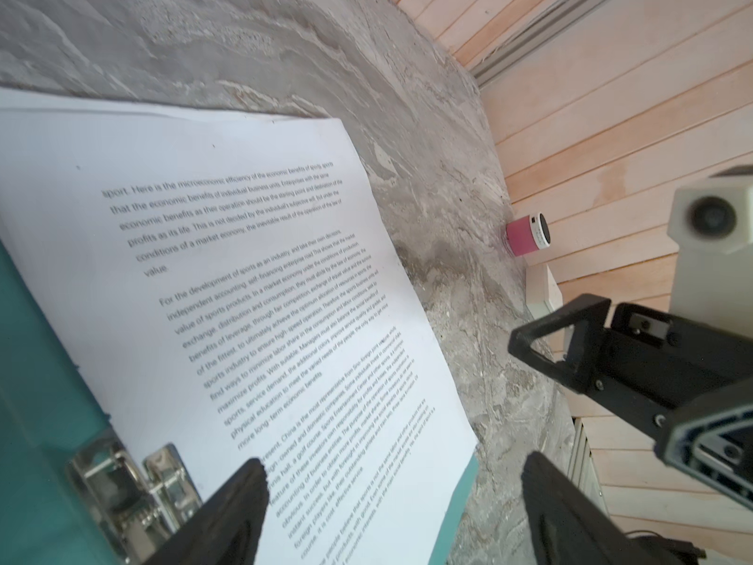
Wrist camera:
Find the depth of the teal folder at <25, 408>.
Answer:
By my estimate, the teal folder at <25, 408> is 104 millimetres from the camera.
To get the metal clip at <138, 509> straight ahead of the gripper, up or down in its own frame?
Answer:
To aim directly at the metal clip at <138, 509>, the end effector must shift, in its own frame, down.
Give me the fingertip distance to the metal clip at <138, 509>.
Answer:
The gap from the gripper tips to the metal clip at <138, 509> is around 101 millimetres.
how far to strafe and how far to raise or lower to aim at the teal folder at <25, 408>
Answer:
For the TCP to aim directly at the teal folder at <25, 408>, the required in-plane correction is 121 millimetres to the left and 9 millimetres up.
